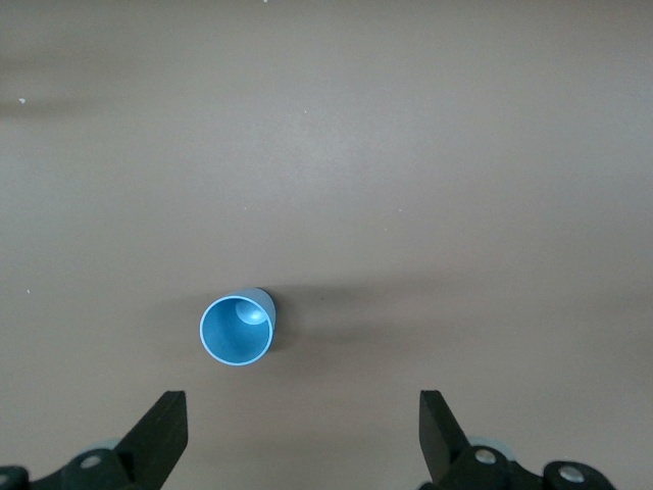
required lateral move for the blue cup at (237, 326) - left
